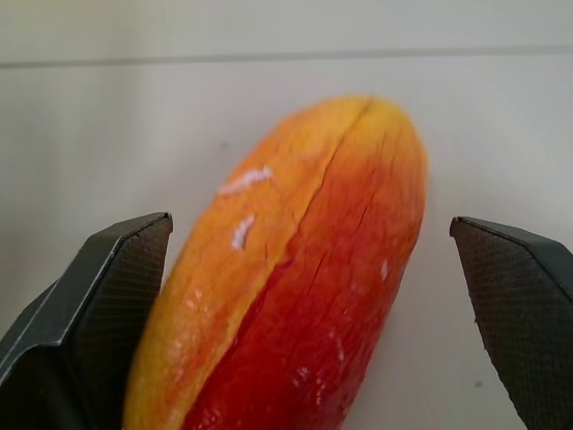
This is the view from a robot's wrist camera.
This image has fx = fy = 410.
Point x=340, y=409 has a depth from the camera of 7.5cm.
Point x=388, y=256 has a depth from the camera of 8.4cm.
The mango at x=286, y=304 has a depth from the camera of 6.8cm.
